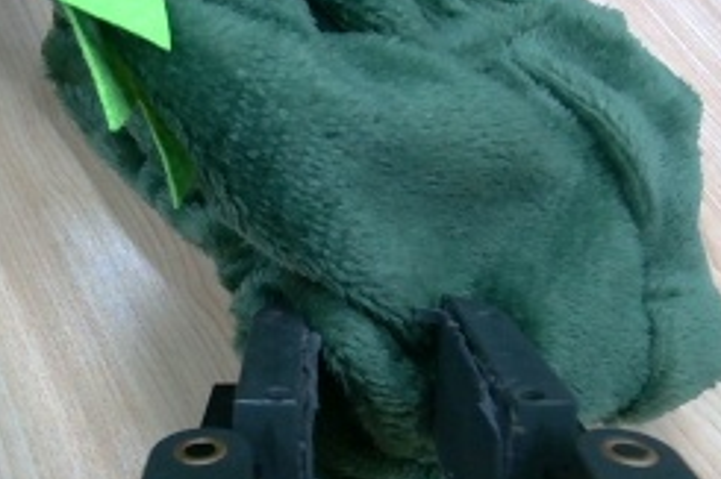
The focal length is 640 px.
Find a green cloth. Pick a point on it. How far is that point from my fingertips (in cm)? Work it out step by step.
Where the fingertips would meet: pixel (370, 345), depth: about 11.2 cm
Green cloth: pixel (431, 121), depth: about 10.7 cm
Ahead = object depth - fingertip depth = 10.7 - 11.2 = -0.5 cm
Right of the fingertips: about 1.0 cm
Down from the fingertips: about -3.8 cm
Total distance = sqrt(ahead^2 + right^2 + down^2) = sqrt((-0.5)^2 + 1.0^2 + (-3.8)^2) = 4.0 cm
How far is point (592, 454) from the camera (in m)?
0.067
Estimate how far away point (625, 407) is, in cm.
10.7
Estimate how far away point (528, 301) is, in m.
0.098
